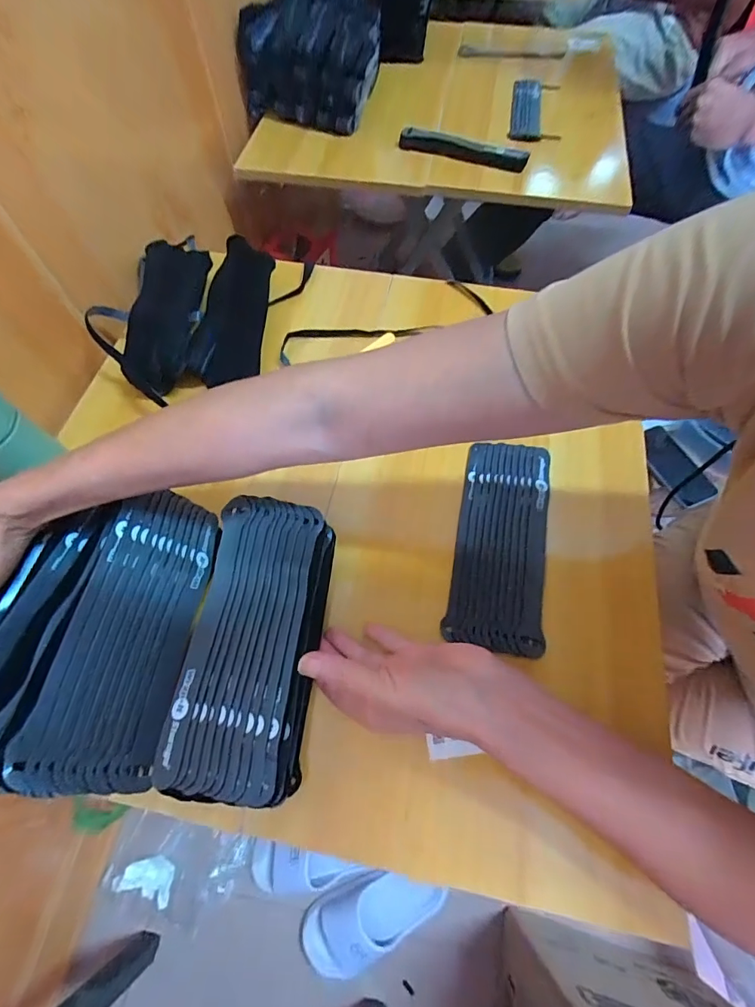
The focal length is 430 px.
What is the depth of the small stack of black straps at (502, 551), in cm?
39.3
